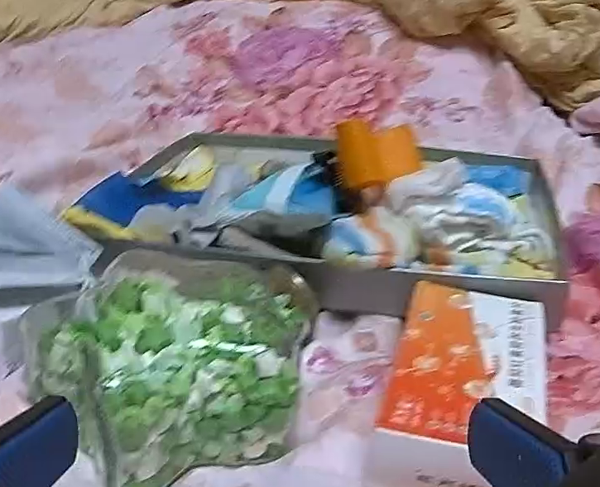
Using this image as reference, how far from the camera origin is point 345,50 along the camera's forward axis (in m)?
0.77

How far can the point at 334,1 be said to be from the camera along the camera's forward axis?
0.82m

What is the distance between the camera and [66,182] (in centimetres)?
53.7

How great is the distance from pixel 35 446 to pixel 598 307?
36.7cm

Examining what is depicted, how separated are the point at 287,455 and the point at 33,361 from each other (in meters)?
0.14

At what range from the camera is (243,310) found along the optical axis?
31.8cm

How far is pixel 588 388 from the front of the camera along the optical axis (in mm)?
307

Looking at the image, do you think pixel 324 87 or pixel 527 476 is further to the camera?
pixel 324 87

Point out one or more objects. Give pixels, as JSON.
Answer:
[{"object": "grey tray", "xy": [545, 210]}]

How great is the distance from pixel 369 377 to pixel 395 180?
0.409 feet

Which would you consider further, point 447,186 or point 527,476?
point 447,186

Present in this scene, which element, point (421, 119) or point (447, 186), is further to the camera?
point (421, 119)

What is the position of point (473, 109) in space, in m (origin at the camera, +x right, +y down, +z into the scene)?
(0.209, -0.161, 0.706)

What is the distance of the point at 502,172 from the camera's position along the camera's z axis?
0.55 meters

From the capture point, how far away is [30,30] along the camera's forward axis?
2.631 feet

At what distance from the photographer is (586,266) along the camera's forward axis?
0.40 meters

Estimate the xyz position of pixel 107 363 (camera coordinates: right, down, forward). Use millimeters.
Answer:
(-88, 55, 268)

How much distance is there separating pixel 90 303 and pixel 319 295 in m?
0.14
